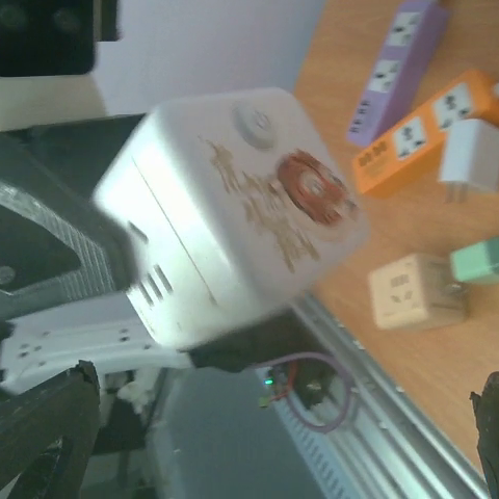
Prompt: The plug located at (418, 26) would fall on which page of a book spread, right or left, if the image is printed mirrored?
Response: left

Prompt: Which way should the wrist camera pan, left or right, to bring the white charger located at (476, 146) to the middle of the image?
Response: right

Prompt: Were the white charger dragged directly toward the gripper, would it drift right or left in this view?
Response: left

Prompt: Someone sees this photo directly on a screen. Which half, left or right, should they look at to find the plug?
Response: right

